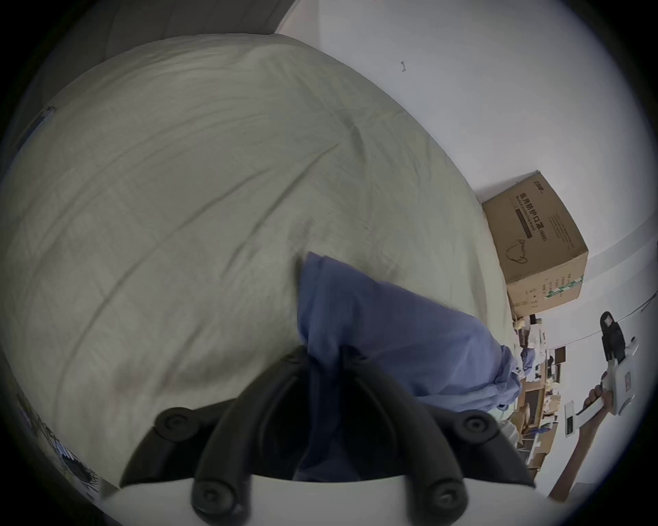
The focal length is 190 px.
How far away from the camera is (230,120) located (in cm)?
14.0

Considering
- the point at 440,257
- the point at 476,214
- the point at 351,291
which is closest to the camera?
the point at 351,291

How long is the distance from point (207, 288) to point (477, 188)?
1367 mm

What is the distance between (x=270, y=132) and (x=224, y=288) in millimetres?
158

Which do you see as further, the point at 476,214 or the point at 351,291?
the point at 476,214

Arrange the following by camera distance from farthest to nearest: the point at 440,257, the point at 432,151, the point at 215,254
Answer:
the point at 432,151
the point at 440,257
the point at 215,254

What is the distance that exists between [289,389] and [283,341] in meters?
0.045

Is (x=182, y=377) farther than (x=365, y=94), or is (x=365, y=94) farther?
(x=365, y=94)

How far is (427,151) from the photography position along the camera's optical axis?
0.502 m

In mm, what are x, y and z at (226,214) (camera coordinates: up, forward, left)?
(32, 115, 68)

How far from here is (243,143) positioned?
0.140 meters

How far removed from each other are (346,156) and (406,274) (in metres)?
0.156

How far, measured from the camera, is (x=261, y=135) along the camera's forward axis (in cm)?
15.4

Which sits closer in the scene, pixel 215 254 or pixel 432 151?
pixel 215 254

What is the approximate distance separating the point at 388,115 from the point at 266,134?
0.465m

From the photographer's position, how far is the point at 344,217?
0.570 feet

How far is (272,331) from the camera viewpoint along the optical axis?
10.8 centimetres

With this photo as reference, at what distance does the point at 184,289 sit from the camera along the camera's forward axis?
8.8cm

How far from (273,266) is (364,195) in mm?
133

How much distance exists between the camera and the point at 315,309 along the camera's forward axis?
11.9cm

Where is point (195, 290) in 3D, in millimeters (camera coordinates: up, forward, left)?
(-15, 91, 74)

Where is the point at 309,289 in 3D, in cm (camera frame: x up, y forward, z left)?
(-1.6, 12.6, 1.3)

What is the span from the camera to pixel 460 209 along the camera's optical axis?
1.509 feet
